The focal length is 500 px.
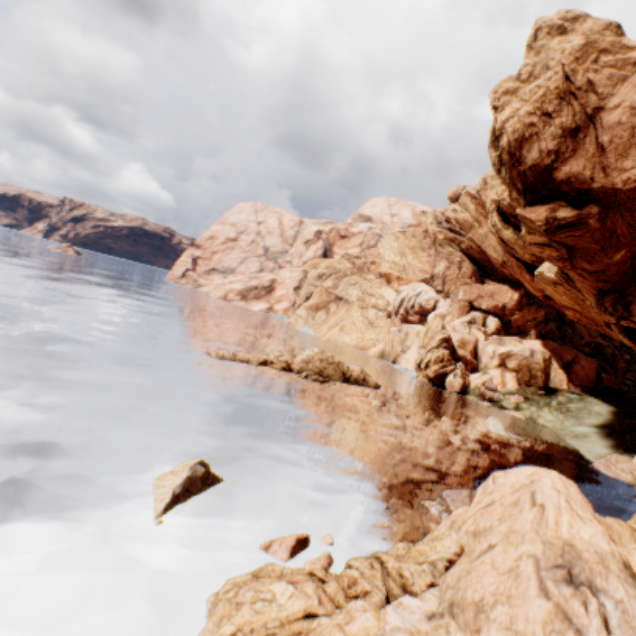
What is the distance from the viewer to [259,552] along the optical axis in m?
16.6

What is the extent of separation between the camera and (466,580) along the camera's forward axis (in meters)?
8.88

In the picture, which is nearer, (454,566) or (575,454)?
(454,566)

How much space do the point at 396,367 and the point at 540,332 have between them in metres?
23.4

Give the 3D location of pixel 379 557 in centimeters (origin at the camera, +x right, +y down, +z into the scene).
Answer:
(137, 489, 1068)

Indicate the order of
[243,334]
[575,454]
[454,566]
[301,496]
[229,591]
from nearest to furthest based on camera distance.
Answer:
1. [454,566]
2. [229,591]
3. [301,496]
4. [575,454]
5. [243,334]

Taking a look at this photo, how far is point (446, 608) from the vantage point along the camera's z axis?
881 centimetres

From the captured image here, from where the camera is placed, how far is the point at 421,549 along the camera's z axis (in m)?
10.6

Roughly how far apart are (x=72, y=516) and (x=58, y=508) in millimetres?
594

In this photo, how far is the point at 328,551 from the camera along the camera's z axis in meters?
17.5

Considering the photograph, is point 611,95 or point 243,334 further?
point 243,334

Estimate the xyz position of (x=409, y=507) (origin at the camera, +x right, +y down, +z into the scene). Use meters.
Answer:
(4.26, 8.39, 22.74)

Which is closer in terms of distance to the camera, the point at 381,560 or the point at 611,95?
the point at 381,560

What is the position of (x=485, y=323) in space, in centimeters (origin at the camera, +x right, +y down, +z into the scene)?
(2530, 73, 7180)

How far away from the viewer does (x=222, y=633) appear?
1025cm

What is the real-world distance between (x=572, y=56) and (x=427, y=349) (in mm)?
39168

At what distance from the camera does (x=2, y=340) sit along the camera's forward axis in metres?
34.7

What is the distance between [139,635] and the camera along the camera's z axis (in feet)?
40.7

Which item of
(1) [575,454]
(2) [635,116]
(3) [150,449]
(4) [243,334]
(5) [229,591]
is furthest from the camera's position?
(4) [243,334]

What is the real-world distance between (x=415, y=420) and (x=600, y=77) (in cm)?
2977

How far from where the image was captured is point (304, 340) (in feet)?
255

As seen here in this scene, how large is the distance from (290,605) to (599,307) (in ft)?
137

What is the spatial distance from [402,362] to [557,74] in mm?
46094
